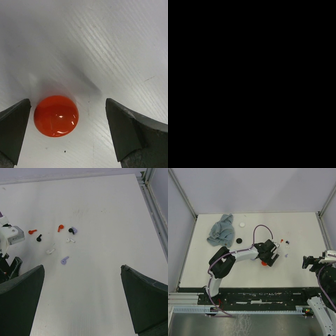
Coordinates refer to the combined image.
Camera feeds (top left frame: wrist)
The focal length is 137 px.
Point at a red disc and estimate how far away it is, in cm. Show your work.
Position in the image: (56, 115)
Edge pixels: (33, 116), (78, 116)
Size in pixels = 78 - 33 = 45 px
True size ~ 4.8 cm
Distance from the camera = focal length * true size / size in pixels = 137 * 4.8 / 45 = 14.6 cm
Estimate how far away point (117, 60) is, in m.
0.143
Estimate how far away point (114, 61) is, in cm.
14.3
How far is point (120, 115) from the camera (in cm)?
10.7
